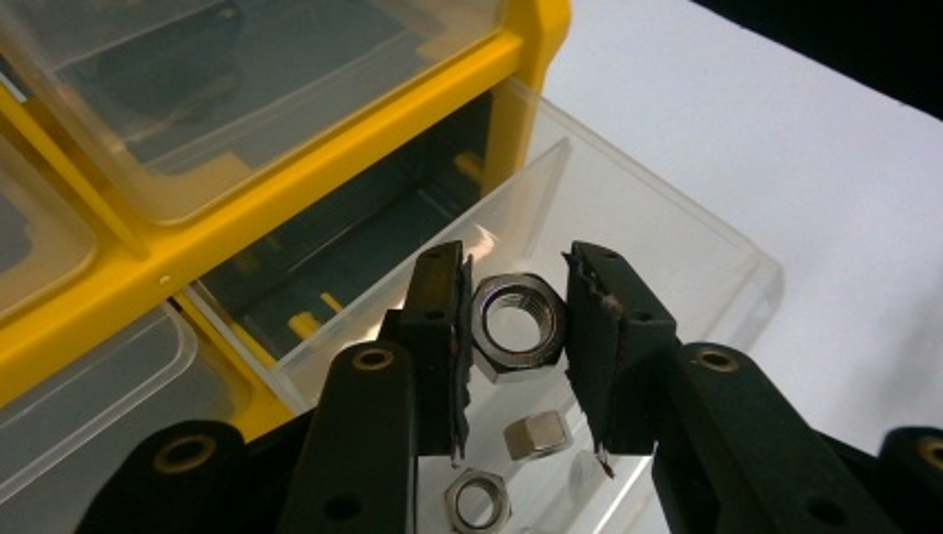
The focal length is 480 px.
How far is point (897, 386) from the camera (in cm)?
22.7
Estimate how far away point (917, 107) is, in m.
0.374
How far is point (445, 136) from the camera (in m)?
0.204
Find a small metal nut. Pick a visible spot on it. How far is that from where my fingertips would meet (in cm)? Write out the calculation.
Where the fingertips would meet: at (512, 299), depth ≈ 11.4 cm
Small metal nut: at (472, 479), depth ≈ 15.9 cm
Forward = object depth - fingertip depth = 15.9 - 11.4 = 4.5 cm
Right of the fingertips ≈ -0.9 cm
Down from the fingertips ≈ 6.2 cm
Total distance = √(forward² + right² + down²) = √(4.5² + (-0.9)² + 6.2²) = 7.7 cm
